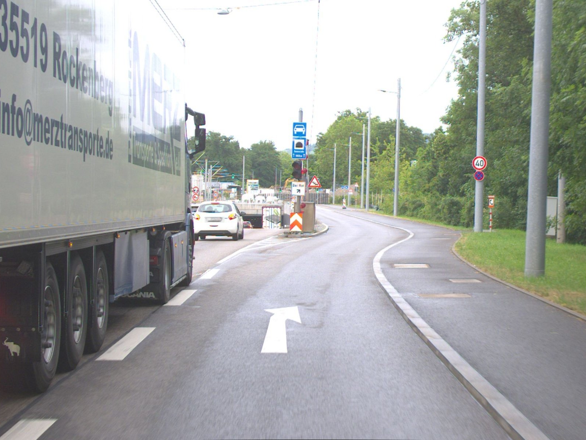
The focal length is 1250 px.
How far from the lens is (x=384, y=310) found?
1696cm

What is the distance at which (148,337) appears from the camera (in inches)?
532

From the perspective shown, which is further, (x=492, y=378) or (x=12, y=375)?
(x=492, y=378)

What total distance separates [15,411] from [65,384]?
134 cm

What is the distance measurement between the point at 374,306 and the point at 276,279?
5601 mm

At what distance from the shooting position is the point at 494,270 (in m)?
23.9

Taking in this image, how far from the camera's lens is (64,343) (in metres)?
9.92

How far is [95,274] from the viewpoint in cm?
1142

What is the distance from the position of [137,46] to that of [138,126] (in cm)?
82

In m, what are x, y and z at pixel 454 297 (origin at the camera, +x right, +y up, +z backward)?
(2.35, -1.12, -18.25)

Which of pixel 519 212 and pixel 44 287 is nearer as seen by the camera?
pixel 44 287

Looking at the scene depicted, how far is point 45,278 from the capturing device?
923 centimetres

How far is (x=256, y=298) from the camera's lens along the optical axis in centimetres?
1875

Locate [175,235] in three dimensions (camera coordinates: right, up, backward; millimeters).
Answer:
(-1647, -217, -17573)

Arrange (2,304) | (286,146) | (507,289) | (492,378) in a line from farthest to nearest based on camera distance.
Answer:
(286,146) > (507,289) > (492,378) > (2,304)

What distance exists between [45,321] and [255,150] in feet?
142

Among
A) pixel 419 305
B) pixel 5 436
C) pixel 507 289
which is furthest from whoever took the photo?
pixel 507 289

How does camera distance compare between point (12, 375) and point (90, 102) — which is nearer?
point (12, 375)

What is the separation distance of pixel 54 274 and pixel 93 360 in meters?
2.16

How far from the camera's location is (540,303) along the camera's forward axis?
17.4m

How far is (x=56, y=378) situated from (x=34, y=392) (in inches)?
43.2

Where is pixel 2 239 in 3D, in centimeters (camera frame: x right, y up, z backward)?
(-174, -12, -752)

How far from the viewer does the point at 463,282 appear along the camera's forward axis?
21383mm
